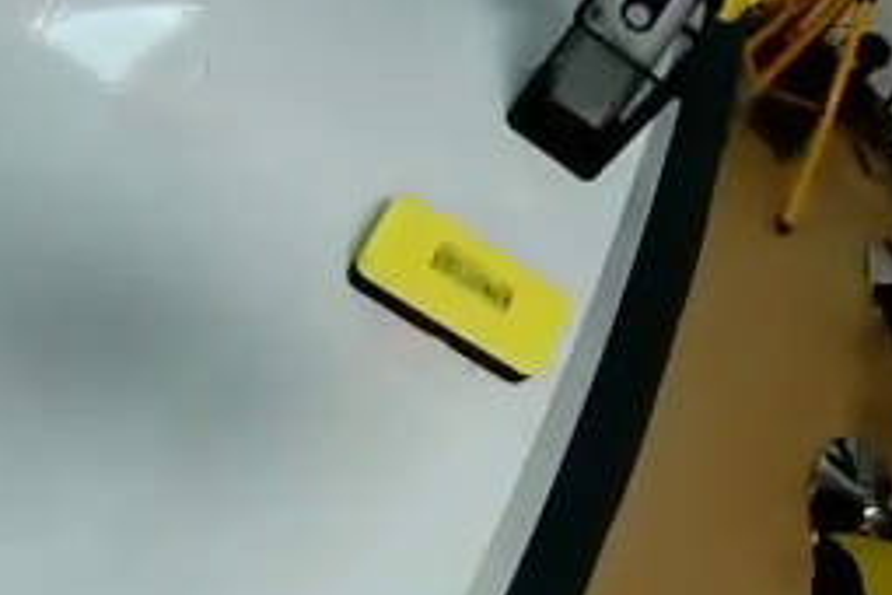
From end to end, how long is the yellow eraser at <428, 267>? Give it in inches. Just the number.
4.3
